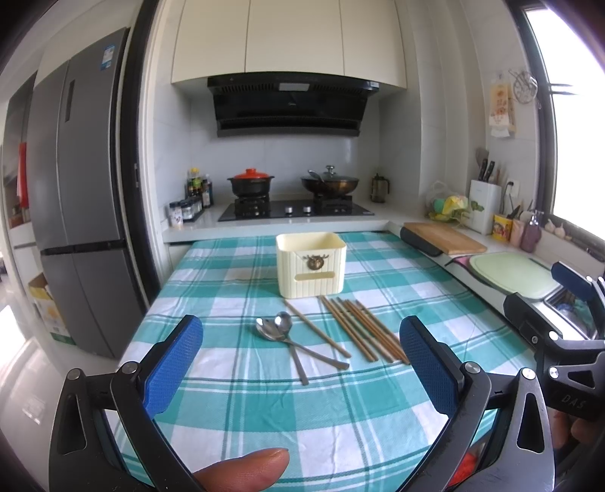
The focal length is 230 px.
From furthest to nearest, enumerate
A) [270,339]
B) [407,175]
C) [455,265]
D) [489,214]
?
[407,175]
[489,214]
[455,265]
[270,339]

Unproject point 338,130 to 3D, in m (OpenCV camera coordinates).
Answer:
(0.234, -0.744, 1.302)

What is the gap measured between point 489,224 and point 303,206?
997 mm

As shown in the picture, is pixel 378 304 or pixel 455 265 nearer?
pixel 378 304

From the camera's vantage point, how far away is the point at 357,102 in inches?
45.43

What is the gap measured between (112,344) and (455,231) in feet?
6.276

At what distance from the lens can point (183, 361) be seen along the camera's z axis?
0.281 ft

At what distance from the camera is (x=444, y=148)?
40.09 inches

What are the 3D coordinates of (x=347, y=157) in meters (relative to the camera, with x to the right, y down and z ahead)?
(0.317, -0.624, 1.458)

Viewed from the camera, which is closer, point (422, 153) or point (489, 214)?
point (489, 214)

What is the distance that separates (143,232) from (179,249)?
0.189 m

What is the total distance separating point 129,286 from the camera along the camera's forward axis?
2.904 feet

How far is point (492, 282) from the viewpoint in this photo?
0.442 metres

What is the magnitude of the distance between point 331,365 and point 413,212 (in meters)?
1.060

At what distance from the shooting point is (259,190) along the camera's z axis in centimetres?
114.9

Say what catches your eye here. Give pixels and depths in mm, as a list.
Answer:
- counter [226, 397]: 295 mm
- cream holder [310, 263]: 531 mm

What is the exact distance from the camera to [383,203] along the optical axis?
4.745 feet

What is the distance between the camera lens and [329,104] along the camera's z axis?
1158 mm
